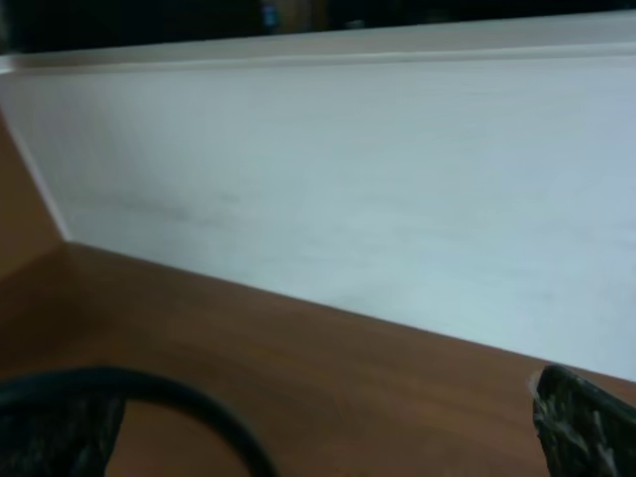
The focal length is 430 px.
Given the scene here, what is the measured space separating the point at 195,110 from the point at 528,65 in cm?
43.6

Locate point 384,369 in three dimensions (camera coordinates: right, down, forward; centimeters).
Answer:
(8.8, 17.1, 56.1)

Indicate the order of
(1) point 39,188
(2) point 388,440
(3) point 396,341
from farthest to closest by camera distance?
1. (1) point 39,188
2. (3) point 396,341
3. (2) point 388,440

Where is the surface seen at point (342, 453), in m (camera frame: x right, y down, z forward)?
(0.027, 0.235, 0.468)

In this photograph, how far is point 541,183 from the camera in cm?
43.9

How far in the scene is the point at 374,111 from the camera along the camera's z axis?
0.490 meters

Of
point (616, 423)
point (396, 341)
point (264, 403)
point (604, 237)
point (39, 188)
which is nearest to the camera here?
point (616, 423)

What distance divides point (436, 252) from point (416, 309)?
10.3 centimetres

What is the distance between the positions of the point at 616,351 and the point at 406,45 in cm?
42.3

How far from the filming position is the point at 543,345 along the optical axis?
0.531m

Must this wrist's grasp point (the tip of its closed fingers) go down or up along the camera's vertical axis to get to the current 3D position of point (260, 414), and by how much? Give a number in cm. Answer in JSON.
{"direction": "down", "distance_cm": 18.0}

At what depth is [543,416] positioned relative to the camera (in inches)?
3.61

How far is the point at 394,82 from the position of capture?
18.20 inches

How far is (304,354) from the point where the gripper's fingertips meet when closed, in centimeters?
52.4

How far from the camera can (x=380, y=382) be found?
1.789ft

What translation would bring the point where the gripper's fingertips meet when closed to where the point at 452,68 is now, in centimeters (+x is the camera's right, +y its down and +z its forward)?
(13.3, -20.6, 33.2)

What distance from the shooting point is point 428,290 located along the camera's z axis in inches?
22.66

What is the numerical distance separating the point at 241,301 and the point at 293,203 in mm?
210

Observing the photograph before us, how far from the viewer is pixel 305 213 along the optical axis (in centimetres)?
61.4

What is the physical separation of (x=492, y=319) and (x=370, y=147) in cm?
27.1

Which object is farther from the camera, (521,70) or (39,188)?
(39,188)

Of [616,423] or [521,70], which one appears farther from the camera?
[521,70]

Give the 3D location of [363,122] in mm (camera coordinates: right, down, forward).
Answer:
(54, -136, 503)

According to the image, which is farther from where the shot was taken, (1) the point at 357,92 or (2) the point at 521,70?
(1) the point at 357,92

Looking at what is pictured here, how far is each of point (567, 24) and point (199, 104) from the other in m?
0.456

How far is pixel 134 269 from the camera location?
854 millimetres

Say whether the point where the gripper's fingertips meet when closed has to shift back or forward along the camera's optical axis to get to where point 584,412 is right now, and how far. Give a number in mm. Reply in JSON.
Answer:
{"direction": "back", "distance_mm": 18}
